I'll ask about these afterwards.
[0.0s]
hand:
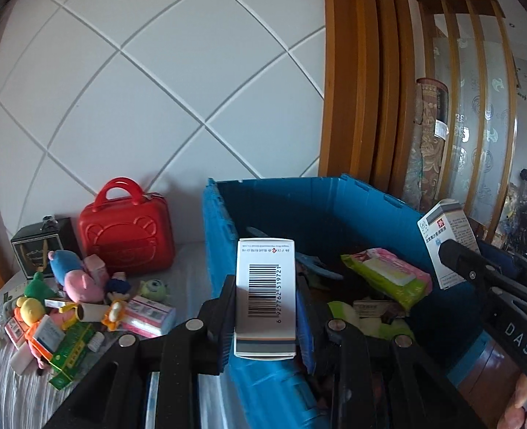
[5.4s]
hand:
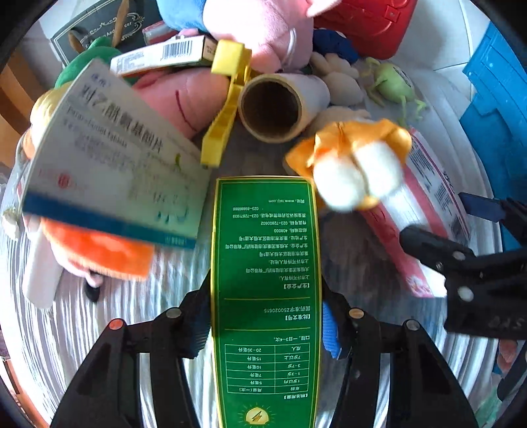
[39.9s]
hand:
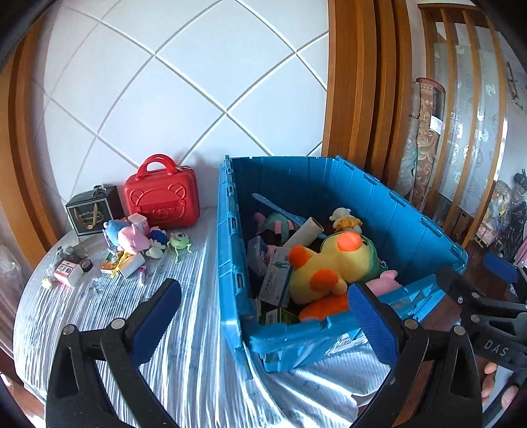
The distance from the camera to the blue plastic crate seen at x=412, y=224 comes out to 35.3 centimetres.
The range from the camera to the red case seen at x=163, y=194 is 67.0 centimetres.
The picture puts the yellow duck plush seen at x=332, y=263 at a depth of 32.1 centimetres.
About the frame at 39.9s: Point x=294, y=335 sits 16.3 centimetres from the camera.
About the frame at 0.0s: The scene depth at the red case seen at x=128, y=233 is 54.8 centimetres.
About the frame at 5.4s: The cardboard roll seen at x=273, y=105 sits 13.7 centimetres from the camera.
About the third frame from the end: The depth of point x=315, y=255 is 69.1 centimetres.
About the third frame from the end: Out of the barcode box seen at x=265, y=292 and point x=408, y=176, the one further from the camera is point x=408, y=176.
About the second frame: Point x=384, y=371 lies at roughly 11.8 centimetres from the camera.
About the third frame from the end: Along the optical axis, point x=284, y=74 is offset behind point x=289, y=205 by 9.4 centimetres.
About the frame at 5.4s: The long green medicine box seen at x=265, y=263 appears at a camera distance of 8.8 centimetres.
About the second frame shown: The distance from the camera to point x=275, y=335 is 7.9 centimetres.
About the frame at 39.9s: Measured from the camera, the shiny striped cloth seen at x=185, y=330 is 42.4 centimetres away.
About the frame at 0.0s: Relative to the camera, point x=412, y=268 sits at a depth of 33.7 centimetres.
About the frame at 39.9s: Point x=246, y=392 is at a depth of 30.6 centimetres.
